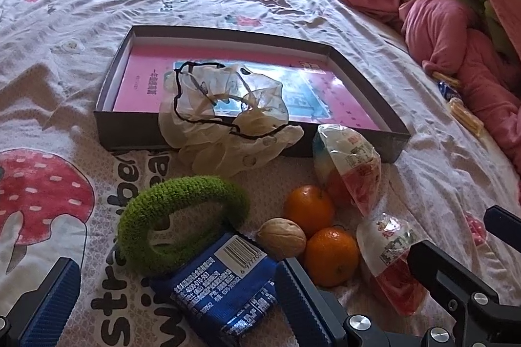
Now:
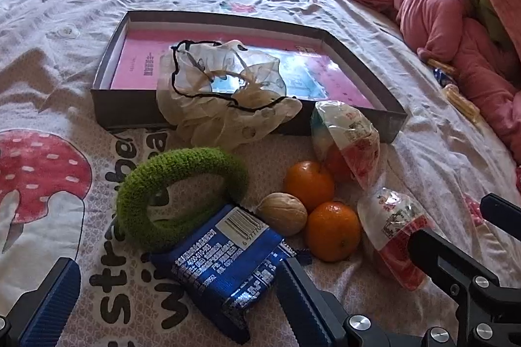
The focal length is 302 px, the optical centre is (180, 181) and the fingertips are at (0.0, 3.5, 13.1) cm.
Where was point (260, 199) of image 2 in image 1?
[259, 224]
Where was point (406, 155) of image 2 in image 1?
[408, 175]
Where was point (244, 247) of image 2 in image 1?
[242, 276]
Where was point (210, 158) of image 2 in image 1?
[210, 187]
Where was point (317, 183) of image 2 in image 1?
[317, 208]
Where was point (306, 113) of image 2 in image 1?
[309, 137]
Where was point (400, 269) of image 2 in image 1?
[396, 296]
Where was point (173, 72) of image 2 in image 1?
[175, 96]
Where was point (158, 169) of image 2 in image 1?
[158, 198]
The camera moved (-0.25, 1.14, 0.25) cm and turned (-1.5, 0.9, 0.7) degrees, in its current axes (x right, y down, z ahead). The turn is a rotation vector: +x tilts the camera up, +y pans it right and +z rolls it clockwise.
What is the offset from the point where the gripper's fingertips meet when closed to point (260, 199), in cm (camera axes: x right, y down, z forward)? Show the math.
Match in image 1: (259, 224)
Lens distortion: small
With the camera's turn undone = (259, 224) rotated by (1.5, -0.9, -0.7) degrees = (254, 215)
Shift in y = 215 − 199 = 16 px
Pixels from centre = 215 − 181 = 34 px
Depth = (focal length × move down − pixels from centre × move ahead) ÷ shift = (302 × 1.14 − 34 × 0.25) ÷ 16 = (344.28 − 8.5) ÷ 16 = 335.78 ÷ 16 = 21.0 cm
Right of the camera = (x − centre x) × depth ÷ focal length = (260 − 180) × 21.0 ÷ 302 = 5.6 cm
Down from the camera = (y − centre y) × depth ÷ focal length = (199 − 181) × 21.0 ÷ 302 = 1.3 cm
Offset = (right, down, depth) − fingertips = (5.6, 1.3, 21.0) − (0.0, 3.5, 13.1) = (5.6, -2.2, 7.9) cm
Between the fingers? no
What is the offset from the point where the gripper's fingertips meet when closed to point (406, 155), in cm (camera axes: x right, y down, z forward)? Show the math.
Match in image 1: (408, 175)
Lens distortion: too large to triangulate
Depth by eye ≈ 24.4 cm
Right of the camera ≈ 23.0 cm
Down from the camera ≈ -2.7 cm
Offset = (right, down, depth) − fingertips = (23.0, -2.7, 24.4) − (0.0, 3.5, 13.1) = (23.0, -6.2, 11.3) cm
Between the fingers? no
